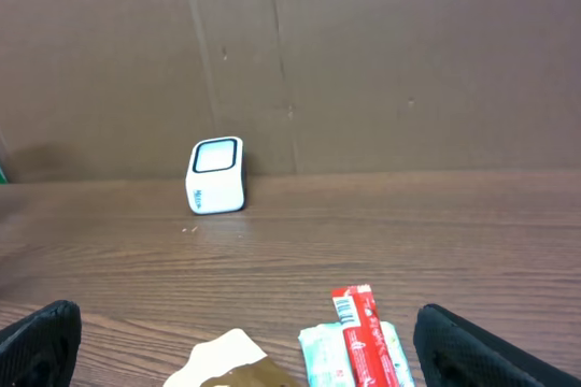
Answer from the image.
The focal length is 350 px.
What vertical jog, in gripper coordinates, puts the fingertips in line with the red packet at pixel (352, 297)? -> 12.8 cm down.
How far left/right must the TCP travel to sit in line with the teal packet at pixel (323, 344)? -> 5.5 cm to the right.
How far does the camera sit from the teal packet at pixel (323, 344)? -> Around 26.5 cm.
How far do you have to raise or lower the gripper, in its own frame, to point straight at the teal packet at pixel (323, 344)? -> 14.5 cm down.
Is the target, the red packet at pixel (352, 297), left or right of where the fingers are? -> Right.
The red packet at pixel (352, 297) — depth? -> Around 28.8 cm.
